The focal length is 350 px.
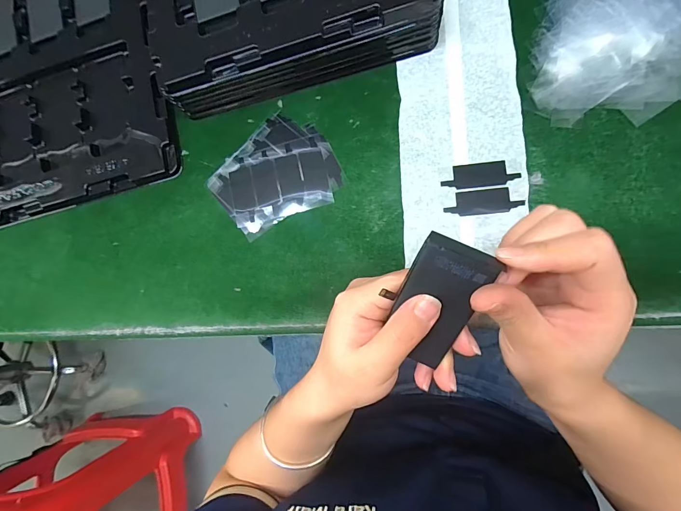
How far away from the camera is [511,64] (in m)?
0.269

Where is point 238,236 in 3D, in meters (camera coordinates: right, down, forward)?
(-0.086, -0.016, 0.294)

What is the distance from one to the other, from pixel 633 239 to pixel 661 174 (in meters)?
0.049

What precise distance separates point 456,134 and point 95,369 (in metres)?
1.354

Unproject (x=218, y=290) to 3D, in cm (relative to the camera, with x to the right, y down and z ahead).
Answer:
(-10.1, 2.9, 29.1)

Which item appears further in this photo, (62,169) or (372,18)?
(62,169)

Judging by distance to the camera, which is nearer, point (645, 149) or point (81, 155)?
point (645, 149)

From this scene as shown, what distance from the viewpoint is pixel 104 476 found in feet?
2.650

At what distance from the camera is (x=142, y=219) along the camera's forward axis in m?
0.313

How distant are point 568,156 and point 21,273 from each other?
0.476 m

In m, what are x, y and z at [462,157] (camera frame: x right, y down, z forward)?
(0.094, -0.075, 0.269)

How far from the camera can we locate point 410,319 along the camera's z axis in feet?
0.598

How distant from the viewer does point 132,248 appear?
0.314 metres

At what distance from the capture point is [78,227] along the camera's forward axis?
0.327 metres

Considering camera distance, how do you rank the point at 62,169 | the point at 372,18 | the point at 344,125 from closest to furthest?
the point at 372,18 → the point at 344,125 → the point at 62,169

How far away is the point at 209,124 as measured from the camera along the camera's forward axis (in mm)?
310

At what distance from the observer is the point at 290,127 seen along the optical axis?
11.65 inches

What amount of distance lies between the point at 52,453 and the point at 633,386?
1.660m

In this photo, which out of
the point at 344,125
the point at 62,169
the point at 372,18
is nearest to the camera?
the point at 372,18

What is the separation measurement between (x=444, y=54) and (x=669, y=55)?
0.155m

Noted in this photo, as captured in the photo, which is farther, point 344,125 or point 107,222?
point 107,222

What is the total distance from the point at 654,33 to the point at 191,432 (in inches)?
48.27

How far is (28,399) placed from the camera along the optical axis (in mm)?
1163
